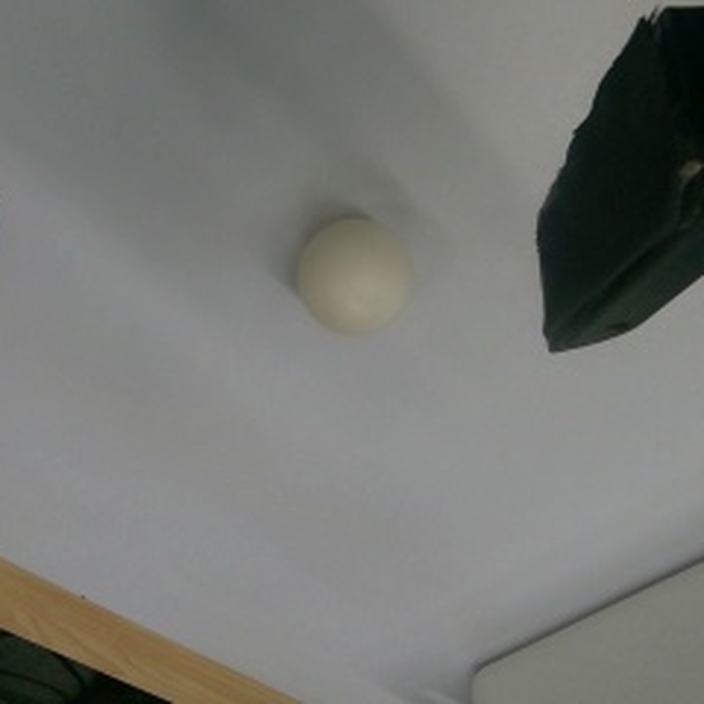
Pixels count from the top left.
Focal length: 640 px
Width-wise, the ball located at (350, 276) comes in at four centimetres.
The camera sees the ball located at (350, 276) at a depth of twenty-one centimetres.
